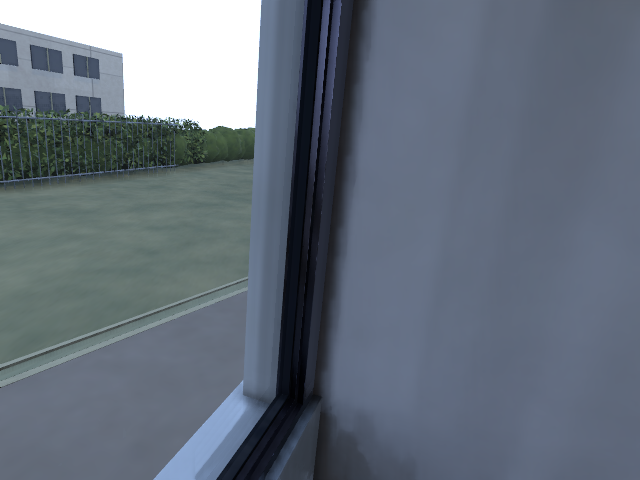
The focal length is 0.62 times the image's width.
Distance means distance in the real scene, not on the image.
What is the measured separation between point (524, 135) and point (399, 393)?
19.06 inches

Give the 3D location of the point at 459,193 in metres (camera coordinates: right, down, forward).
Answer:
(0.217, -0.072, 0.628)

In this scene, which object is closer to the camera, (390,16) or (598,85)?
(598,85)

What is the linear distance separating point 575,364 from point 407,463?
35.7 centimetres

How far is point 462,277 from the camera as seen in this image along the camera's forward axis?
2.153 ft

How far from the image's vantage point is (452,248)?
0.65 metres

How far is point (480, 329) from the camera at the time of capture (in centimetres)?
66.7

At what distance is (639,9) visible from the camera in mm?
508

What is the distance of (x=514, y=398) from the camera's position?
0.68 meters

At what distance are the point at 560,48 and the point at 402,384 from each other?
581 mm

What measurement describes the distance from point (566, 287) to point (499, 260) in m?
0.10

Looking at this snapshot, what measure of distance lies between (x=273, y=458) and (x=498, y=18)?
726 millimetres

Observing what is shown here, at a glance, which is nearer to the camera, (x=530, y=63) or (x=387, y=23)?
(x=530, y=63)

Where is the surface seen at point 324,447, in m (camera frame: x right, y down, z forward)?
(0.009, 0.424, 0.826)

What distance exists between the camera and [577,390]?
0.64m

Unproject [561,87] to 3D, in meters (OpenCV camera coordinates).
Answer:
(0.331, -0.209, 0.553)

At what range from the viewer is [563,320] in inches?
24.49

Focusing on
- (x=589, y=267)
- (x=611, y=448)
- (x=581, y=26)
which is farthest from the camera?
(x=611, y=448)

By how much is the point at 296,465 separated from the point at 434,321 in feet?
1.13

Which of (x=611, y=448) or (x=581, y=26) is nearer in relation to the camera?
(x=581, y=26)

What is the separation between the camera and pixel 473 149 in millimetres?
607

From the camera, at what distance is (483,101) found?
1.929 ft

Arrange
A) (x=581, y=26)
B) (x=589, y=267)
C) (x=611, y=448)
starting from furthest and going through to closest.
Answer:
(x=611, y=448) → (x=589, y=267) → (x=581, y=26)
